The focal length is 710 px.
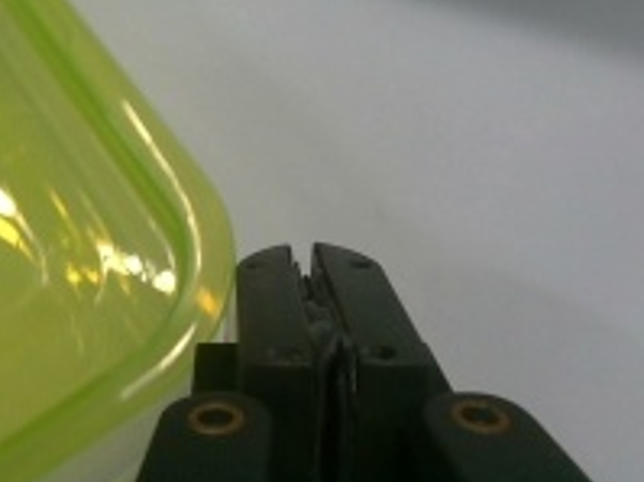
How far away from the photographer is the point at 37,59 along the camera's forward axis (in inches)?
7.05

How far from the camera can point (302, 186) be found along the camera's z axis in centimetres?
16.3

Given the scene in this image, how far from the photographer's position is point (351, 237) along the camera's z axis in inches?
6.20

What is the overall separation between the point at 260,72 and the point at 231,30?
0.016m

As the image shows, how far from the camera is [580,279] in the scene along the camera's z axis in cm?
15.2

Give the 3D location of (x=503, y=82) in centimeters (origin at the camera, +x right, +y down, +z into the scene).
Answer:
(4.2, -3.7, 17.3)

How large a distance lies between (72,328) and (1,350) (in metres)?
0.016

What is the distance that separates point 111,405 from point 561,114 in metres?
0.118

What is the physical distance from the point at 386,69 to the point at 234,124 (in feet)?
0.129

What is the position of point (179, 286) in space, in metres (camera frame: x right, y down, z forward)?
(-0.031, 0.010, 0.149)

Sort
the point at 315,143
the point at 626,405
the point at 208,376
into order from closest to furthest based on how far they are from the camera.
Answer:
the point at 208,376 < the point at 626,405 < the point at 315,143

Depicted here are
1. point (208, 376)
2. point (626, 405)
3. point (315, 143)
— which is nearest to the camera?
point (208, 376)

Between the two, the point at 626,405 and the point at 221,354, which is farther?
the point at 626,405

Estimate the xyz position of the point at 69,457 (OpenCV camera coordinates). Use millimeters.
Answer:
(-48, 41, 127)

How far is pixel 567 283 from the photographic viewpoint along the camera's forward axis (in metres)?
0.152

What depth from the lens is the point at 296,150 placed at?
0.167 m

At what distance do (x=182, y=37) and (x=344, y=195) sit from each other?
63 millimetres

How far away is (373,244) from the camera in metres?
0.157

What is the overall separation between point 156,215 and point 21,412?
53 mm

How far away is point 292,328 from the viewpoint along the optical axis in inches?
3.37

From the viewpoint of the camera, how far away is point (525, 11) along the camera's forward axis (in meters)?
0.181

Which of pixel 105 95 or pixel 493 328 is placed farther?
pixel 105 95
